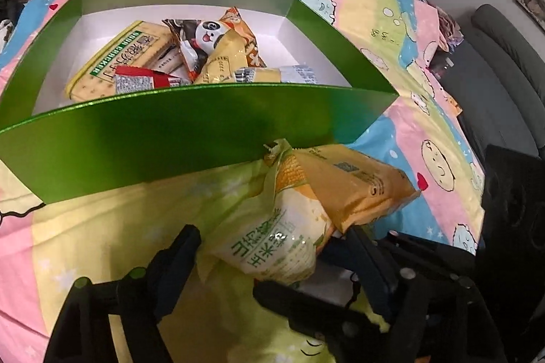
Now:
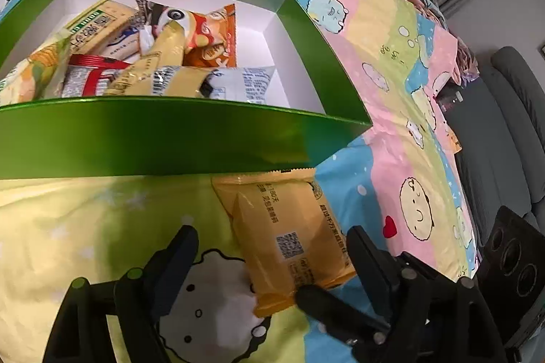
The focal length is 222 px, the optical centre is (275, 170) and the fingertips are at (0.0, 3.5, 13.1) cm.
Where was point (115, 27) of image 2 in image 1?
[161, 46]
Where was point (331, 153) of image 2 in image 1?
[367, 126]
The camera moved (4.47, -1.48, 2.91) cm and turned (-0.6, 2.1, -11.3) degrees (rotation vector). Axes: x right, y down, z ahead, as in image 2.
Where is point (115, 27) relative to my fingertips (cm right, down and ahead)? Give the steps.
Match in image 1: (161, 46)
Lens distortion: too large to triangulate
Estimated depth ≈ 11.1 cm
Right of the camera ≈ -12.5 cm
Down from the camera ≈ -11.1 cm
From the fingertips = (right, down, depth) - fingertips = (-12.5, -11.1, 11.1) - (0.0, 3.5, 13.1) = (-12.5, -14.6, -2.0) cm
Would closing now pinch that exact spot? no
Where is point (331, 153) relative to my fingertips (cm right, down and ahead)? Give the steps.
Match in image 1: (367, 126)
Lens distortion: too large to triangulate
Estimated depth ≈ 16.0 cm
Right of the camera = (x - centre x) * depth / focal length = (331 - 275) * 16.0 / 222 = 4.0 cm
Down from the camera = (y - centre y) * depth / focal length = (153 - 170) * 16.0 / 222 = -1.2 cm
From the fingertips = (right, down, depth) - fingertips = (4.0, -1.2, 16.0) - (0.0, 3.5, 13.1) = (4.0, -4.7, 2.9) cm
Would closing now pinch that exact spot? no
